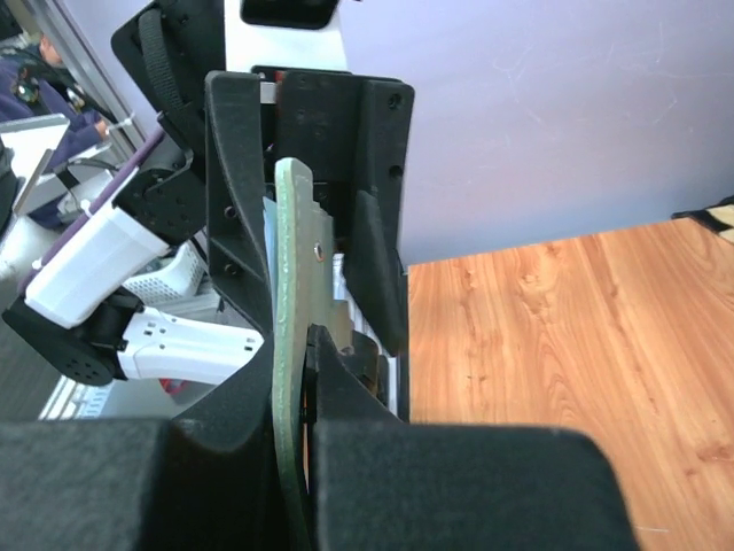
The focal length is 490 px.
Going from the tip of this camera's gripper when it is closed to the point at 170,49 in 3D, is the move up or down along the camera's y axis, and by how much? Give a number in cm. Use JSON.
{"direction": "up", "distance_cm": 13.9}

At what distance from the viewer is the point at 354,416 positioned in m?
0.081

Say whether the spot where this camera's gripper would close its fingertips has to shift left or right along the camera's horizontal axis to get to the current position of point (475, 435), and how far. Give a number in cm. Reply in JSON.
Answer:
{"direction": "right", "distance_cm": 2.7}

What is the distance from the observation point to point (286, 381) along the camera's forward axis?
93 mm

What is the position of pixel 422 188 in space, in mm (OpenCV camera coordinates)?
(78, -124, 718)

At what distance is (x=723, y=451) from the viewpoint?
47.6 cm

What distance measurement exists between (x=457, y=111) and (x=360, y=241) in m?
0.470

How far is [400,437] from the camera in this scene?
0.034 meters

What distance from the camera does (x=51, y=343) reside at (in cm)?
43.9

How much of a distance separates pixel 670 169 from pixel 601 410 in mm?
356

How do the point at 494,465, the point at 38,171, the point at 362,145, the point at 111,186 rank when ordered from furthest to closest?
the point at 38,171 → the point at 111,186 → the point at 362,145 → the point at 494,465

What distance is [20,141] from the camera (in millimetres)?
518

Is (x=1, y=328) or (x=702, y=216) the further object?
(x=1, y=328)

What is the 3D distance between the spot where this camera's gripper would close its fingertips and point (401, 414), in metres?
0.469

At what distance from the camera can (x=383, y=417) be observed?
0.267ft

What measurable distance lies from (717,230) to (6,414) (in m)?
2.480

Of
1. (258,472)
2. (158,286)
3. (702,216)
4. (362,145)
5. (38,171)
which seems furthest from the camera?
(158,286)

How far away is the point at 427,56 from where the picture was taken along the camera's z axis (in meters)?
0.589

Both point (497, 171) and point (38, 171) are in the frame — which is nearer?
point (38, 171)

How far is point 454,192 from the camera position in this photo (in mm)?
720

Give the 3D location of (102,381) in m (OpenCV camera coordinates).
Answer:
(-0.270, 0.108, 0.480)

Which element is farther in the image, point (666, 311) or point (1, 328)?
point (1, 328)

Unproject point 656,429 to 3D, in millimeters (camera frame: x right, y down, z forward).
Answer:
(281, 150, 505)

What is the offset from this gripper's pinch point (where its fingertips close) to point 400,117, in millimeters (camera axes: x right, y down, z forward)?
(34, -90, 76)

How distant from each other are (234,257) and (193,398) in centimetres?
53.8

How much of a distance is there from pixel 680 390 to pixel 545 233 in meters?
0.301

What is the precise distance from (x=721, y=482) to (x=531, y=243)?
397 millimetres
